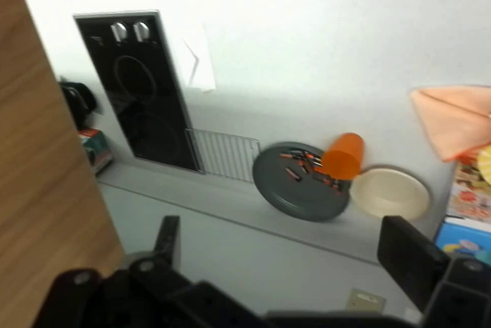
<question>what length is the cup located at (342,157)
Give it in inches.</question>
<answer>4.0 in.</answer>
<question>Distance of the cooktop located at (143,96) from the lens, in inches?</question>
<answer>42.2 in.</answer>
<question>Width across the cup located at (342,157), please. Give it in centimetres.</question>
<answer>7.1 cm.</answer>
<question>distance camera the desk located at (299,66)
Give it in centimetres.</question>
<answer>74.6 cm.</answer>
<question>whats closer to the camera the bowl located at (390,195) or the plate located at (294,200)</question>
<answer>The bowl.</answer>
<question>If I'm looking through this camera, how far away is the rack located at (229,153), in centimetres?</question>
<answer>103.9 cm.</answer>
